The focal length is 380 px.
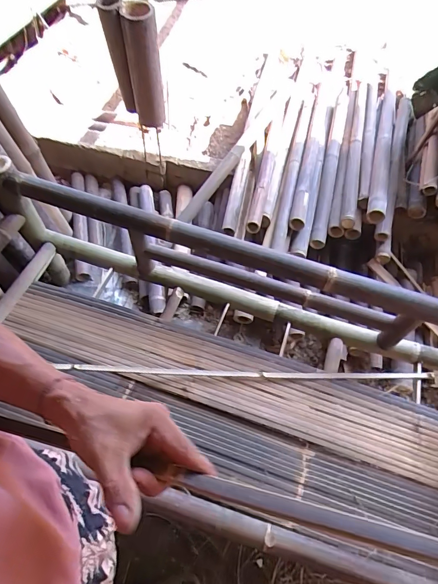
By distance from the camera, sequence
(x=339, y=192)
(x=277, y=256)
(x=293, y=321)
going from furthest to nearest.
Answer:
(x=339, y=192) > (x=293, y=321) > (x=277, y=256)

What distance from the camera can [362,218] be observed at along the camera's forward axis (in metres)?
1.529

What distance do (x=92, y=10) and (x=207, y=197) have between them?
1.253 m

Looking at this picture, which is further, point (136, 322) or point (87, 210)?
point (136, 322)

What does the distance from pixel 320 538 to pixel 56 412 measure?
87.9cm

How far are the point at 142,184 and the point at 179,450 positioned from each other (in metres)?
1.552

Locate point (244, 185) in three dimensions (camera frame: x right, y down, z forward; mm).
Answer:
(111, -465, 1660)

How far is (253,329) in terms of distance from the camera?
154.6 centimetres

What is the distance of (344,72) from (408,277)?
1241 mm

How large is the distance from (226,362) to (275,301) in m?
0.275

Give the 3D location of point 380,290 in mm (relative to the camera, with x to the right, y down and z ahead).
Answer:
(425, -3, 997)

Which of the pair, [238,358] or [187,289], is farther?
[187,289]

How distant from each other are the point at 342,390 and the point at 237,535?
1.576 feet

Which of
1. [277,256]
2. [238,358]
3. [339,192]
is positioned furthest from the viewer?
[339,192]

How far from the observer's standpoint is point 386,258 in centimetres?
146.7

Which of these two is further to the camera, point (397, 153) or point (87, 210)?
point (397, 153)

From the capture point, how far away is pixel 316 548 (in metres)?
0.932

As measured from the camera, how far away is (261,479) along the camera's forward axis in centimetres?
99.0

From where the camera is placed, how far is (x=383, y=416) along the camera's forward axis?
43.04 inches

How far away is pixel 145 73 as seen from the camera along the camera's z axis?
3.915 ft

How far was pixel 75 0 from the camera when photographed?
1.978m

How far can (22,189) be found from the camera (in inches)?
42.86

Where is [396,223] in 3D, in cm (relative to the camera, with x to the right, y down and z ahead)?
(83.2, -32.2, 177.5)
